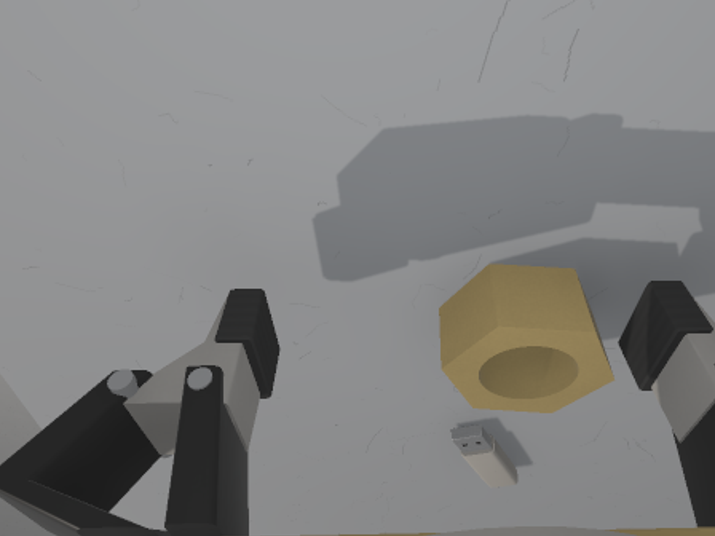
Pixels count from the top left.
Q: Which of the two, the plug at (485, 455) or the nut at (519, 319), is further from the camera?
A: The plug
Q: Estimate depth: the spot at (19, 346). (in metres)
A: Around 0.174 m
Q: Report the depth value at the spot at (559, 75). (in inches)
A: Around 3.4 in
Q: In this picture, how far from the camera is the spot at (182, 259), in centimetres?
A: Around 13.3 cm
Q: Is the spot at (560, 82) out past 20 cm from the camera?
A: No
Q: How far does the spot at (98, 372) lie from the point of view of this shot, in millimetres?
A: Around 182 mm
